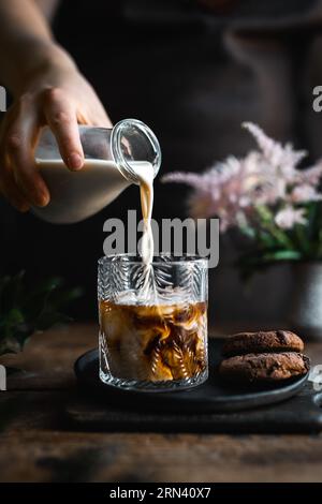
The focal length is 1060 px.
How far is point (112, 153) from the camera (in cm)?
83.7
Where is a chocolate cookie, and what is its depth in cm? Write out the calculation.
Location: (264, 367)
Opposite edges: (219, 370), (308, 364)
Span in pixels = √((308 − 219)² + (370 − 364)²) = 89 px
Real span ≈ 6.5 cm
Distance from the camera = focal length × real span ÷ span in pixels = 1060 × 6.5 ÷ 89 = 77.4 cm
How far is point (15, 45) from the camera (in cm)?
101.0
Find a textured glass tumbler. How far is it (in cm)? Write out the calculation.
Location: (154, 323)
Opposite edges: (154, 258), (155, 390)
Span in pixels = √((155 − 154)² + (390 − 258)²) = 132 px
Real span ≈ 9.8 cm
Distance from the camera = focal length × real span ÷ span in pixels = 1060 × 9.8 ÷ 132 = 78.7 cm
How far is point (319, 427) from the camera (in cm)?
71.9
